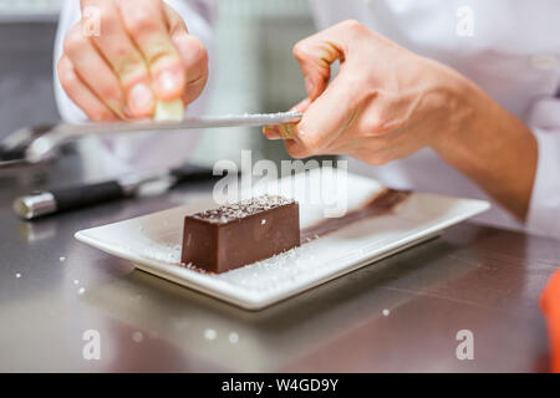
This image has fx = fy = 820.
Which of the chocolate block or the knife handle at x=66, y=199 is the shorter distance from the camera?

The chocolate block

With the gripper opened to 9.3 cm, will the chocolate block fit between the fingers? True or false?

True

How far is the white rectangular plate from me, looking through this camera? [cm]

50.7 cm

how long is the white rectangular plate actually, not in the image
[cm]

25.9 cm

